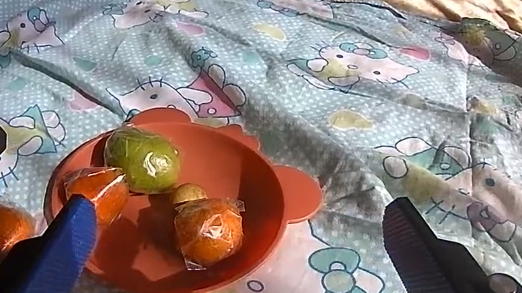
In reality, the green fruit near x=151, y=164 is 5.1 centimeters wide.
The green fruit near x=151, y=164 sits 24.7 centimeters from the camera.
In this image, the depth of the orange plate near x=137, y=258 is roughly 21.8 centimeters.
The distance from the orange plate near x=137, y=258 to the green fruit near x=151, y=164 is 6.0 centimeters.
